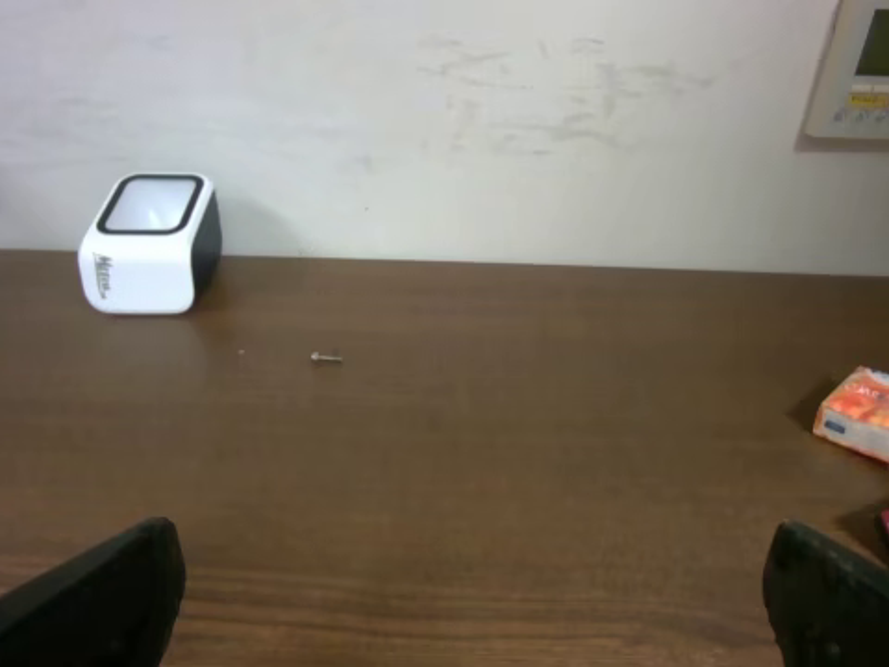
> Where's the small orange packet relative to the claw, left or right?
Right
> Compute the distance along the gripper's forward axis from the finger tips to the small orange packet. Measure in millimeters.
Approximately 247 mm
